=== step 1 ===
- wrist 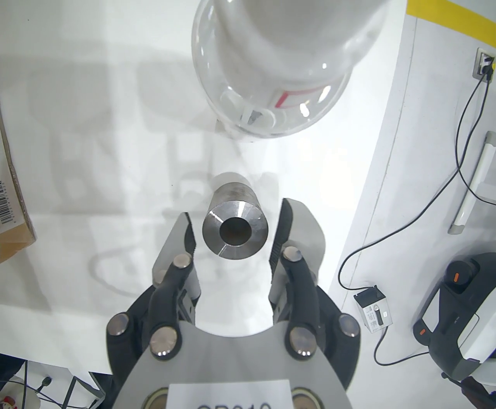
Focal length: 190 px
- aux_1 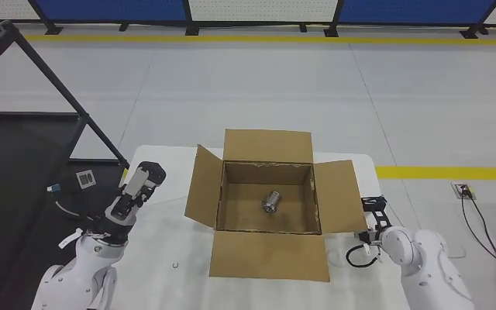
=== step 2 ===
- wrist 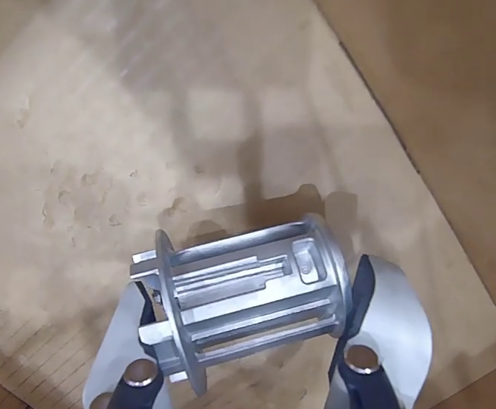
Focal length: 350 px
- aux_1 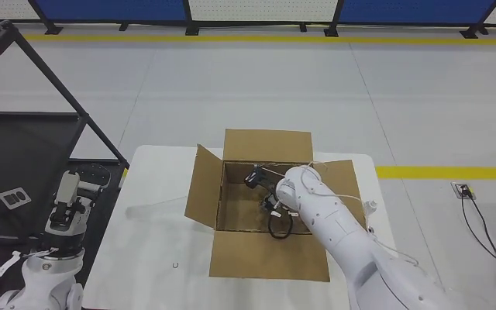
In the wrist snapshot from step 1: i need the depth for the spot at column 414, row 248 0.830 meters
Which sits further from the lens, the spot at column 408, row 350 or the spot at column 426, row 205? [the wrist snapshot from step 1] The spot at column 408, row 350
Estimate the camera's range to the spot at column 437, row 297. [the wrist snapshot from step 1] 0.976 meters
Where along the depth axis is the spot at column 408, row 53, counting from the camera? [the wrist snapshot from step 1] 0.565 meters
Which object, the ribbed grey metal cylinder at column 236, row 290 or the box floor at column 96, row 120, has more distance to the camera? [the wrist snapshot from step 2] The box floor
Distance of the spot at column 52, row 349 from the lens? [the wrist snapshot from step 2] 0.165 meters
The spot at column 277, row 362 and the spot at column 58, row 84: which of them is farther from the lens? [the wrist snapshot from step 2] The spot at column 277, row 362
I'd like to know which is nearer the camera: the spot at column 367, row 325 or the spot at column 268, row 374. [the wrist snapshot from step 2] The spot at column 367, row 325
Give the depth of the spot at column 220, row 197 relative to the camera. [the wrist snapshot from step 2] 0.153 meters
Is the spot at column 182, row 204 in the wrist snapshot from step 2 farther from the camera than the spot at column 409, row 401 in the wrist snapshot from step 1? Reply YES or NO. NO
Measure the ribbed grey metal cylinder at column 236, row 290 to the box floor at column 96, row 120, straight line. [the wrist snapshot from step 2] 0.092 meters
